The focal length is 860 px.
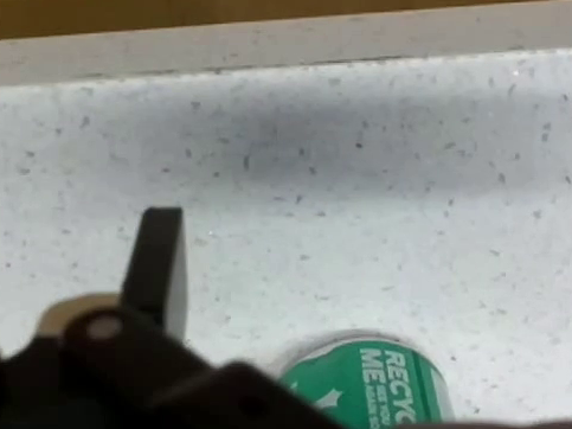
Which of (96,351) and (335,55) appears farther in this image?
(335,55)

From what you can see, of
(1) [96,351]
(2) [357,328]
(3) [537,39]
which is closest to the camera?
(1) [96,351]

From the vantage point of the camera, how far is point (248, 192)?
25.1 centimetres

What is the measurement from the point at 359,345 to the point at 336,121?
2.90 inches

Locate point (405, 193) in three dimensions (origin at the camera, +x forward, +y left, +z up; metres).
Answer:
(0.251, -0.034, 0.006)

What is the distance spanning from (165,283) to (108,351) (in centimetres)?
2.4

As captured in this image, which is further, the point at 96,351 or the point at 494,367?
the point at 494,367

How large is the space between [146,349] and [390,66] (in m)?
0.141

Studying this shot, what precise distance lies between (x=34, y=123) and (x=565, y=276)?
164 mm

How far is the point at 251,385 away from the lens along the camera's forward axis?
9.5 cm

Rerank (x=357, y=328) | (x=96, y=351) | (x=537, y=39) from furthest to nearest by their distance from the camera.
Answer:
(x=357, y=328) > (x=537, y=39) > (x=96, y=351)

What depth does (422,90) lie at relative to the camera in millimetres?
233

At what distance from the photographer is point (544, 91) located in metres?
0.233

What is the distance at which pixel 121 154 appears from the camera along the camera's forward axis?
24.4cm

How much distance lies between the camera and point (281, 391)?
0.094m

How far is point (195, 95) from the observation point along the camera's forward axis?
233mm

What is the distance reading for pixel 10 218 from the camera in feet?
0.840

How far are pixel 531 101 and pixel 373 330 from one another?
0.089 metres

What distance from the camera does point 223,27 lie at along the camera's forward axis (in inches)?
10.03

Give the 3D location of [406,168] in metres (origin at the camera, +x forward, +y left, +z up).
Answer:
(0.247, -0.034, 0.013)

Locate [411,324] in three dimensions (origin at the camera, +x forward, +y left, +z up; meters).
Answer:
(0.279, -0.039, -0.034)

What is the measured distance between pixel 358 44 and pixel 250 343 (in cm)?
10.4

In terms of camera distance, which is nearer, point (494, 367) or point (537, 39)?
point (537, 39)
